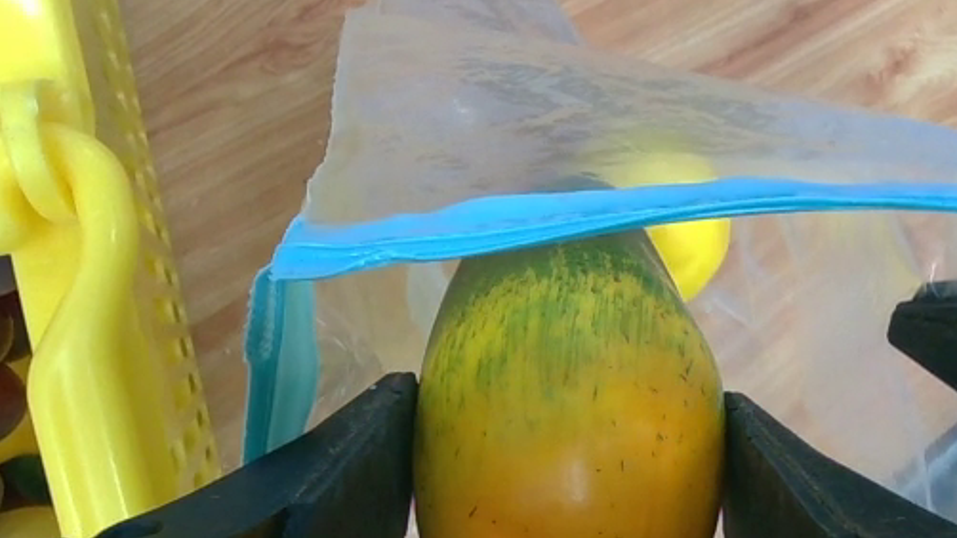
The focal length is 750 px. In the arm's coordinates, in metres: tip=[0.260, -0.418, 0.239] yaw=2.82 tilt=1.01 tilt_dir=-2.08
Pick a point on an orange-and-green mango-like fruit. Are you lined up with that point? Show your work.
Orange-and-green mango-like fruit: at (565, 458)
Going straight down, the gripper lands at: (568, 404)
Gap right in the picture ≈ -0.011 m
Gap up in the picture ≈ -0.007 m
Picture right, in the arm's axes = (cos(yaw), sin(yaw)) = (cos(2.82), sin(2.82)) = (-0.949, 0.316)
Picture up, in the arm's axes = (-sin(yaw), cos(yaw)) = (-0.316, -0.949)
Move = gap right · picture right + gap up · picture up = -0.011 · (-0.949, 0.316) + (-0.007) · (-0.316, -0.949) = (0.013, 0.003) m
New position = tip + move = (0.260, -0.418) + (0.013, 0.003) = (0.273, -0.415) m
Distance to move = √(0.013² + 0.003²) = 0.013 m
Lined up (within 0.02 m)? 0.013 < 0.02, so yes
